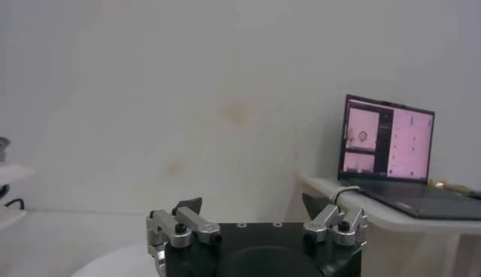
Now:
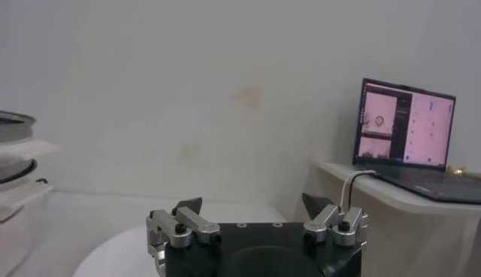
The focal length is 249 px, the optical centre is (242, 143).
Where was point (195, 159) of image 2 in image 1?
[180, 175]
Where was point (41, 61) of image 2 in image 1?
[21, 77]
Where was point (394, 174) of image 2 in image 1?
[378, 189]
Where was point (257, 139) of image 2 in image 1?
[243, 155]
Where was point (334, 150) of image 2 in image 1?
[319, 165]
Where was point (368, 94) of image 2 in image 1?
[351, 110]
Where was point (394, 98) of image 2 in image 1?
[377, 114]
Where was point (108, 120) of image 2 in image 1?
[91, 136]
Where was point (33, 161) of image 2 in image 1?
[5, 187]
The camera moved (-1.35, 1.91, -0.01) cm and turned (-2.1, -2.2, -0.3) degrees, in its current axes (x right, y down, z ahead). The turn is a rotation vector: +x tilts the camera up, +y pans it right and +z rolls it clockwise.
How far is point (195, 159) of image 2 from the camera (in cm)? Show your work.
Match in image 1: (180, 175)
Lens distortion: small
Corrected for the turn = (180, 175) rotated by (2.1, 2.2, 0.3) degrees = (190, 165)
Parallax in y = 165 - 159 = 6 px, too small to triangulate
Depth by eye ≈ 72.2 cm
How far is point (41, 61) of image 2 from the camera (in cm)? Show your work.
Match in image 1: (21, 77)
Lens distortion: small
Corrected for the turn = (21, 77) rotated by (2.1, 2.2, 0.3) degrees = (36, 68)
Parallax in y = 68 - 61 = 7 px, too small to triangulate
Depth by eye ≈ 61.3 cm
